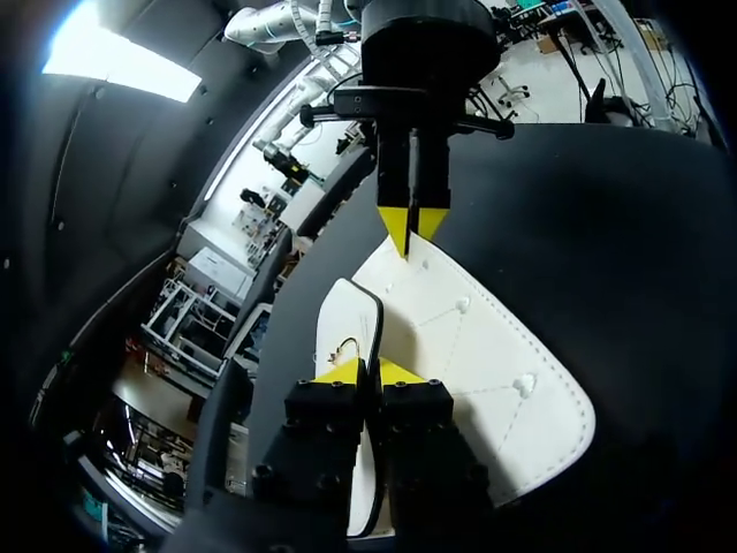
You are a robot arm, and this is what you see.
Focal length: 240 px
Query: Pixel column 285, row 190 is how far from the camera (feet)? Number only.
Result: 16.5
Query: Pixel column 223, row 148 is how far from the camera (feet)? Number only.
Result: 14.7
Query: Pixel column 260, row 388 is how far from the camera (feet)? Number only.
Result: 1.4
Query: Pixel column 327, row 130 is how far from the camera (feet)? Number only.
Result: 15.3
Query: Pixel column 241, row 174 is how far from the camera (feet)? Number only.
Result: 16.3
Query: Pixel column 213, row 212 is how far from the camera (feet)? Number only.
Result: 17.1
